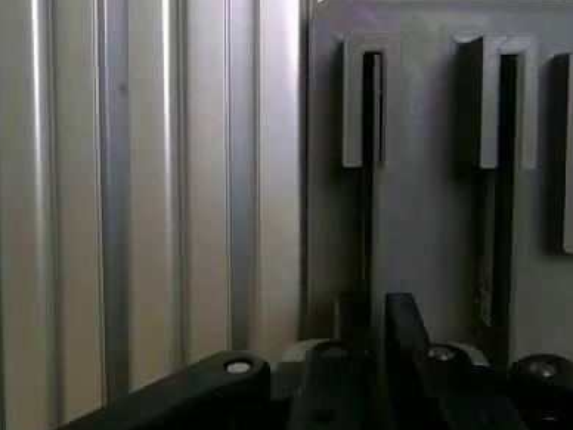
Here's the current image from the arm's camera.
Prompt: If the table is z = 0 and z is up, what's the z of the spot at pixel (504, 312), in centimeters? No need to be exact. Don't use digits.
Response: three centimetres

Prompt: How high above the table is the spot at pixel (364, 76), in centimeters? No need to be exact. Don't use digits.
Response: three centimetres

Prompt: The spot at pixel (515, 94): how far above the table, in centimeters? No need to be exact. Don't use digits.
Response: three centimetres

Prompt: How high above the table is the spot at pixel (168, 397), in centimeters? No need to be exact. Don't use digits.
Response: nine centimetres

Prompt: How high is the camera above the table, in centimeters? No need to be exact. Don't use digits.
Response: eighteen centimetres

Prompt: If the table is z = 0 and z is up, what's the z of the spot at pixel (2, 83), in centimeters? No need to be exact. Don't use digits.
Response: zero centimetres

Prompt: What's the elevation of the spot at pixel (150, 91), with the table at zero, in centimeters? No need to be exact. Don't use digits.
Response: zero centimetres

